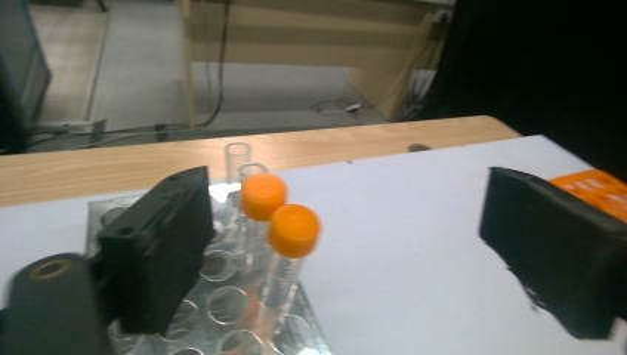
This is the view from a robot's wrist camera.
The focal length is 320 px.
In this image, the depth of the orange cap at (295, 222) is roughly 11 centimeters.
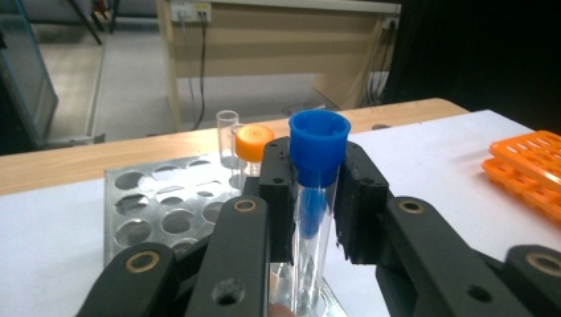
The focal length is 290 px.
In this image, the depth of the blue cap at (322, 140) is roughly 9 centimeters.
